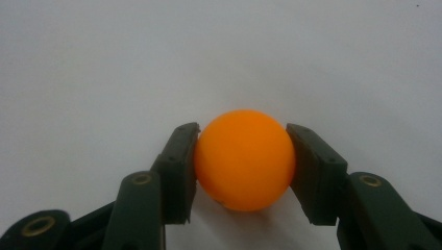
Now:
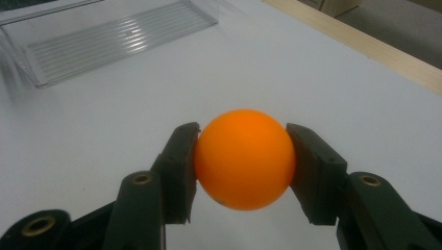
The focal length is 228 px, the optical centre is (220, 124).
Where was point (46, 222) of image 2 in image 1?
on the gripper
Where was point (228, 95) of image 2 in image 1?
out of view
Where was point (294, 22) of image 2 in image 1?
out of view
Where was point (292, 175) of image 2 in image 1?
on the gripper
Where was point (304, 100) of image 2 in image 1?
out of view
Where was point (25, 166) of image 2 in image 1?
out of view
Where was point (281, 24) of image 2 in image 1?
out of view
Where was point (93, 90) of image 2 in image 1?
out of view
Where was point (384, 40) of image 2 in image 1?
out of view
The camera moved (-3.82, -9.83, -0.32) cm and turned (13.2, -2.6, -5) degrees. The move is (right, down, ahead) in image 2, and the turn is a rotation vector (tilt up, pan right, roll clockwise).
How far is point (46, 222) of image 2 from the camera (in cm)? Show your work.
In image 1: it moves with the camera, so can't triangulate
Depth ≈ 5.5 cm
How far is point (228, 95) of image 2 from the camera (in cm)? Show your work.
In image 1: out of view, so can't triangulate
Depth ≈ 25.1 cm
